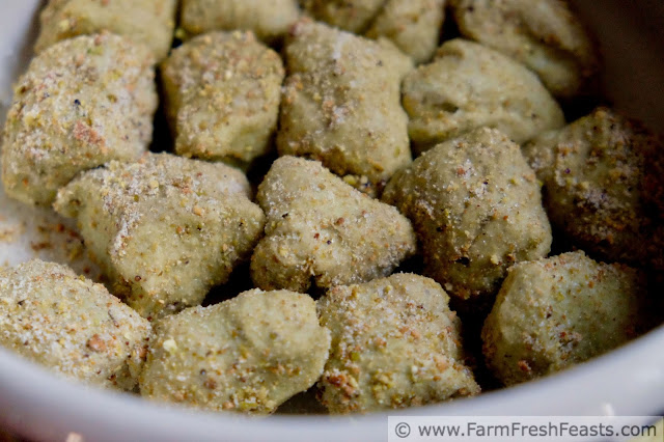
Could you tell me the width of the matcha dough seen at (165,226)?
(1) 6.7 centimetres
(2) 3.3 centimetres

2

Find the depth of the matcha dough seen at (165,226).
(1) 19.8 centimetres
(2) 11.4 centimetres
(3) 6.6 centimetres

1

